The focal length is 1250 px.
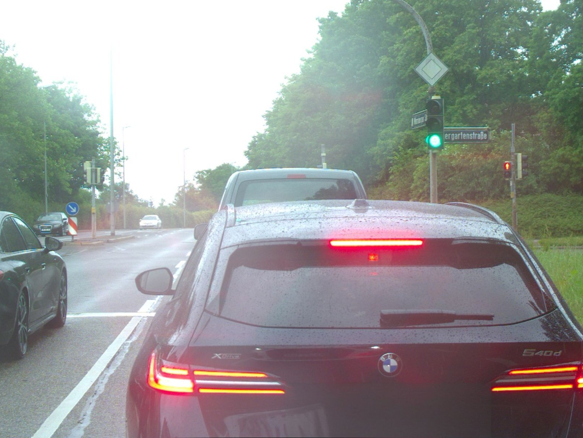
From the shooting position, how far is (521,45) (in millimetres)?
62127

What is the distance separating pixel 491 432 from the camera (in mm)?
4186

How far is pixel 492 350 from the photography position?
4.24m

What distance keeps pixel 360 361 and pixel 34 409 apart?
553 centimetres

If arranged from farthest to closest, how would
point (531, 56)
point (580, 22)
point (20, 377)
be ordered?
point (531, 56)
point (580, 22)
point (20, 377)

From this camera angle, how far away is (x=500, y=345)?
4197 mm

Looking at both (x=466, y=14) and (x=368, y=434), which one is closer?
(x=368, y=434)

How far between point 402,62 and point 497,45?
4.81 meters

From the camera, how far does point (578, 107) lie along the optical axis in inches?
2053

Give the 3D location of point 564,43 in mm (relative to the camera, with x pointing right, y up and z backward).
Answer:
(11683, 7462, -53632)

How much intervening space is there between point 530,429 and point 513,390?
0.17m

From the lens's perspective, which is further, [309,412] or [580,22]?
[580,22]

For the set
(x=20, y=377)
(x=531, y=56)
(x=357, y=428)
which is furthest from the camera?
(x=531, y=56)

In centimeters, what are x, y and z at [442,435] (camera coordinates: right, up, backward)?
(50, -71, -416)

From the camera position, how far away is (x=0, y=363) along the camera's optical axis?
11.2m

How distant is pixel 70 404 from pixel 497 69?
163 ft

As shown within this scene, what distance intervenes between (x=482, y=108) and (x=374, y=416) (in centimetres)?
5384

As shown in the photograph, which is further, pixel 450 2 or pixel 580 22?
pixel 450 2

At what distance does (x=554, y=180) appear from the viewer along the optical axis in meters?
49.7

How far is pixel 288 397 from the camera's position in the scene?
4212mm

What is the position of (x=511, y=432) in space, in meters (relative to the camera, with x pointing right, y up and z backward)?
(0.73, -0.71, -4.18)

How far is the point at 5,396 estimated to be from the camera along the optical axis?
9.77 m

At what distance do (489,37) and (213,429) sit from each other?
55707mm
